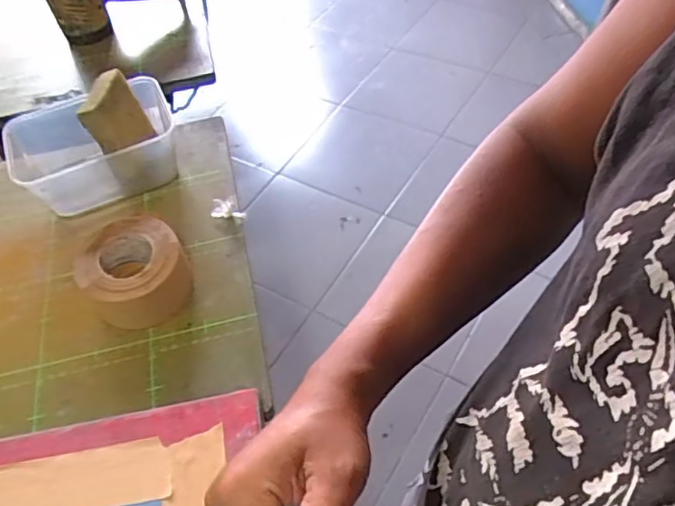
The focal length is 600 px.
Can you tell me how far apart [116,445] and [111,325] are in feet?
0.428

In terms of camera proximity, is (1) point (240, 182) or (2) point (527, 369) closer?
(2) point (527, 369)

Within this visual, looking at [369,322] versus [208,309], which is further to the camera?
[208,309]

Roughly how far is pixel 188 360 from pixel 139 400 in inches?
2.08

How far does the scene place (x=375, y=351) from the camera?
0.339m

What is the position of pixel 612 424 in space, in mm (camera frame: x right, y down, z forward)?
(105, 65, 228)

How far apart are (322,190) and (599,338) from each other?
5.517 feet

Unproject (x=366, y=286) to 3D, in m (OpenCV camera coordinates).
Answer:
(0.082, 0.097, 1.714)

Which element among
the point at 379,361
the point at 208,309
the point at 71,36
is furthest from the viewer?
the point at 71,36

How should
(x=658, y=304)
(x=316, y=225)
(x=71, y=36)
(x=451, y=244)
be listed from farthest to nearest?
(x=316, y=225)
(x=71, y=36)
(x=451, y=244)
(x=658, y=304)

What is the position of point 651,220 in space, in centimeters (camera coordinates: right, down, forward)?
(11.6, -1.2, 22.3)

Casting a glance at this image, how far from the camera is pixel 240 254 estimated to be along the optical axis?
0.607 metres

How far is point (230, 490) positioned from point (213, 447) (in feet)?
0.613

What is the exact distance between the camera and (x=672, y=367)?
206 millimetres

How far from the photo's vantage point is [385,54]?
227.3 centimetres

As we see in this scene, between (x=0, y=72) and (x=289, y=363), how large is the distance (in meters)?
0.958

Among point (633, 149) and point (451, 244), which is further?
point (451, 244)

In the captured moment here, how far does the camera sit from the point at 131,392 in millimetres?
523

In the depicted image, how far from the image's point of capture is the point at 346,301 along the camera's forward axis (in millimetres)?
1677

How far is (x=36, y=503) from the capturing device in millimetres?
437

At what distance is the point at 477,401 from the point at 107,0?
779 millimetres

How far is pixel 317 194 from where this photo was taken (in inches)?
74.35

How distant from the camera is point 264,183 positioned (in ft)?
6.624
